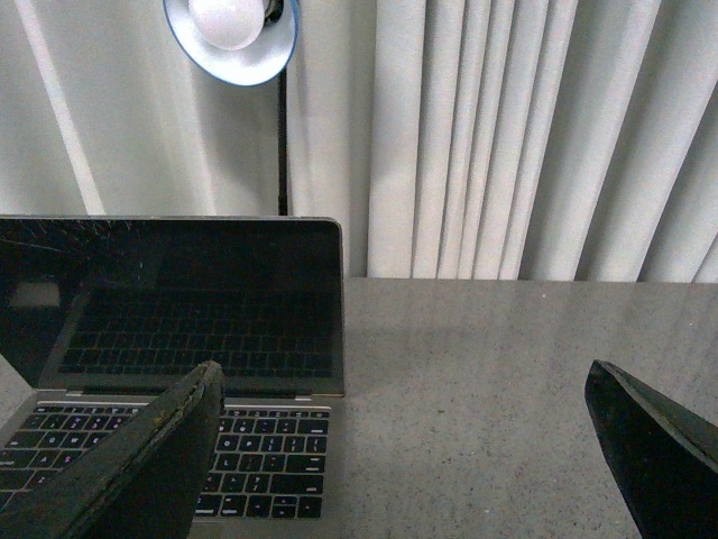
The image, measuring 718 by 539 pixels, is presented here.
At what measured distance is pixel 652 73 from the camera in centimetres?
51.4

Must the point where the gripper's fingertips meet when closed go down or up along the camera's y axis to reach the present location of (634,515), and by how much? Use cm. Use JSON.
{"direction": "down", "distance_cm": 2.4}

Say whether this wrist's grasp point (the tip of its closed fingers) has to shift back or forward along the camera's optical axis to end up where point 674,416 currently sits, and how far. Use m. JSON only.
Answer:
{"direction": "back", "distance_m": 0.020}

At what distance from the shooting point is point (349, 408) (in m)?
0.427

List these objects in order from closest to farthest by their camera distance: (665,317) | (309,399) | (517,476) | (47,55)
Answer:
1. (517,476)
2. (309,399)
3. (47,55)
4. (665,317)

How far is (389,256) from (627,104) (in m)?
0.334

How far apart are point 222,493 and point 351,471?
0.102 meters

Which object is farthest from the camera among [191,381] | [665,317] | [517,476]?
[665,317]

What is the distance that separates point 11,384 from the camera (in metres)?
0.455

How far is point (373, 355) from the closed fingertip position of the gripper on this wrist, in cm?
40.0

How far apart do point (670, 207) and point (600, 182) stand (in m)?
0.127

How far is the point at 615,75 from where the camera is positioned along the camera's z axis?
48.6 centimetres

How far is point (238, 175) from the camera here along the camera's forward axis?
58.5cm

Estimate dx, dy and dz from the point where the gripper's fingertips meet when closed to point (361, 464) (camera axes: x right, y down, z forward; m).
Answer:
(-0.006, 0.136, 0.272)

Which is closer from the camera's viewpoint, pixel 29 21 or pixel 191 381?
pixel 191 381

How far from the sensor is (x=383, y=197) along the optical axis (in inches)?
22.48

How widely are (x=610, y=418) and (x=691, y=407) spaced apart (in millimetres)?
445

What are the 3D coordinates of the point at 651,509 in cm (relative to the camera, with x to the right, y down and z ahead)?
(5.3, 4.3, 8.0)

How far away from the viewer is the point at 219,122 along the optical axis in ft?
1.758

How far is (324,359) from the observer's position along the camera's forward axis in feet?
1.270

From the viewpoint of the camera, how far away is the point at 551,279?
2.120 ft

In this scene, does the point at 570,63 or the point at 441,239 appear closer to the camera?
the point at 570,63

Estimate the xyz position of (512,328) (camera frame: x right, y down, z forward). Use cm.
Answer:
(18.4, 6.4, 53.8)

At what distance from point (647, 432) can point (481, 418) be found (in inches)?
14.07

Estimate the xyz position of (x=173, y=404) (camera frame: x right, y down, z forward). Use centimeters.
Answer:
(-3.3, 2.3, 7.9)

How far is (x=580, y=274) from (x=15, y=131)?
0.793 m

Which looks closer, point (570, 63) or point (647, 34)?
point (647, 34)
